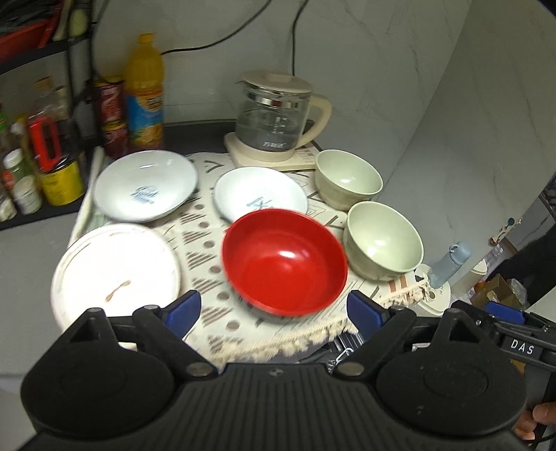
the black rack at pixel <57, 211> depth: 35.9 cm.
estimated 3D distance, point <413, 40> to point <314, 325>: 87.2 cm.
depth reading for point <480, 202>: 72.6 cm.
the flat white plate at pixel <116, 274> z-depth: 32.4 cm.
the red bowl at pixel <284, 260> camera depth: 38.8 cm.
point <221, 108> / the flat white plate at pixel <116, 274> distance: 46.1 cm.
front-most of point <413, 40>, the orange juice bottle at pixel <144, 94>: The orange juice bottle at pixel <144, 94>.
